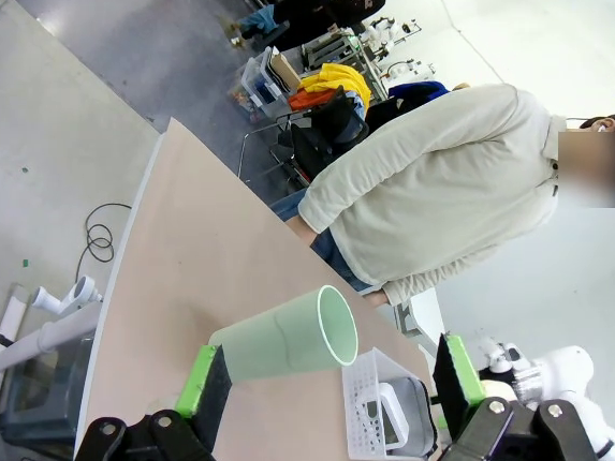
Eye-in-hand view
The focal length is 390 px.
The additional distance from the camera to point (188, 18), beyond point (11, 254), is 1.6 m.
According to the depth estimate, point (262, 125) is 3.0 m from the camera.
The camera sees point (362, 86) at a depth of 2.7 m.
